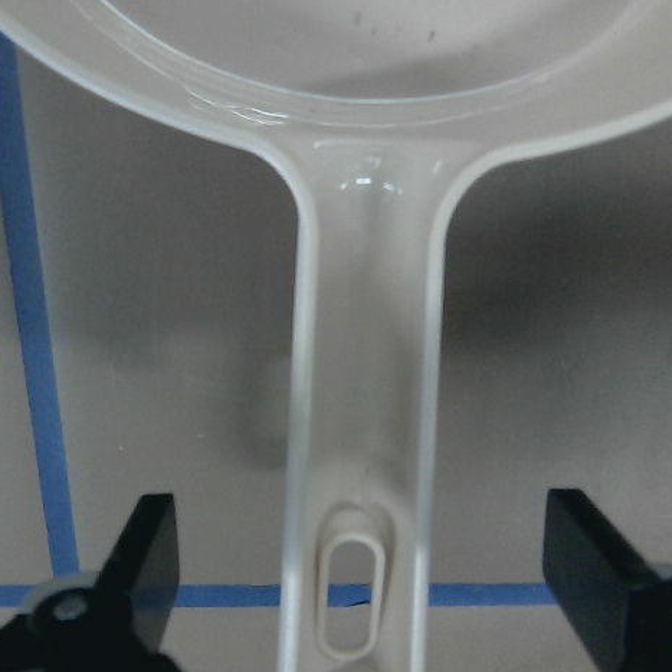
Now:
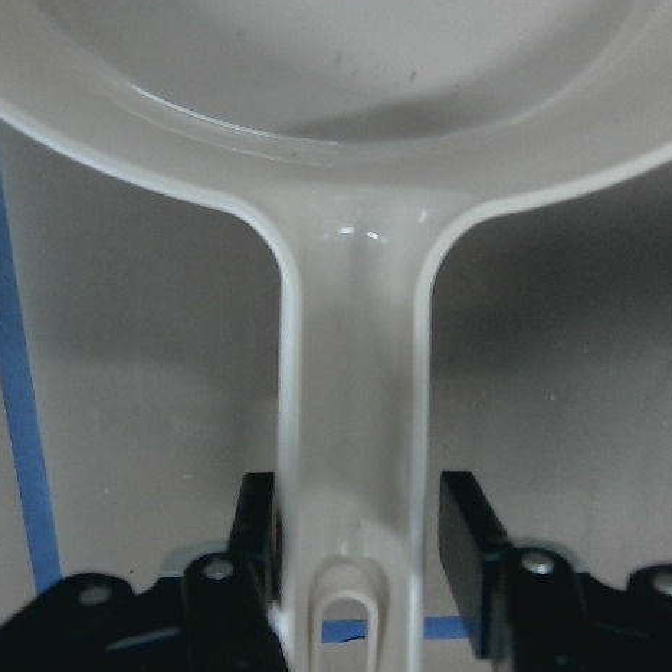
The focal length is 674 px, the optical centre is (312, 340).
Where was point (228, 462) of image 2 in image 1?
[240, 423]
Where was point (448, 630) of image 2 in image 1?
[453, 598]
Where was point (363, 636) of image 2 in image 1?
[369, 601]
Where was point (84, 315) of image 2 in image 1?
[102, 272]
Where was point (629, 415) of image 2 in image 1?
[639, 383]
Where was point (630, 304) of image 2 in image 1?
[643, 271]
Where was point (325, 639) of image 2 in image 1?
[332, 603]
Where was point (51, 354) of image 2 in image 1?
[69, 310]
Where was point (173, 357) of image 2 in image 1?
[189, 315]
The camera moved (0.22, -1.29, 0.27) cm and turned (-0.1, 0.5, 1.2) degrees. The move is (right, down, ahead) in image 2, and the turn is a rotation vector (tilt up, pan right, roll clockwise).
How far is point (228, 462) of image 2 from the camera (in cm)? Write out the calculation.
Same point in image 1: (240, 423)
Lens distortion: small
Corrected for the turn = (240, 423) rotated by (0.1, -0.5, -1.2) degrees = (236, 423)
Disparity in y = 423 - 462 = -39 px
Pixels from centre = 423 - 340 = 83 px
Depth = (focal length * move down - pixels from centre * move ahead) / disparity = (674 * (-1.29) - 83 * 0.27) / (-39) = (-869.46 - 22.41) / (-39) = -891.87 / (-39) = 22.9 cm
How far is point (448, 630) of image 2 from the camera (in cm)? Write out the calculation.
Same point in image 1: (453, 598)
Lens distortion: small
Corrected for the turn = (453, 598) rotated by (0.1, -0.5, -1.2) degrees = (452, 593)
Disparity in y = 593 - 630 = -37 px
Pixels from centre = 593 - 340 = 253 px
Depth = (focal length * move down - pixels from centre * move ahead) / disparity = (674 * (-1.29) - 253 * 0.27) / (-37) = (-869.46 - 68.31) / (-37) = -937.77 / (-37) = 25.3 cm
